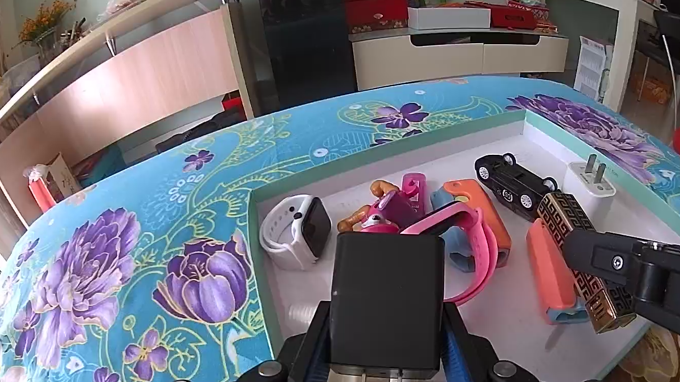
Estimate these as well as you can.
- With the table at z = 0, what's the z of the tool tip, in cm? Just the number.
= 4.5
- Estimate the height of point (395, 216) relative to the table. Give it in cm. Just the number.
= 2.7
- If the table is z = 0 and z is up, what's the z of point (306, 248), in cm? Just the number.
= 1.7
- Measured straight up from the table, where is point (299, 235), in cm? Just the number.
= 2.7
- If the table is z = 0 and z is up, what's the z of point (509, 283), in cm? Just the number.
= 0.0
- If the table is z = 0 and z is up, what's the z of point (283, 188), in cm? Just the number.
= 1.8
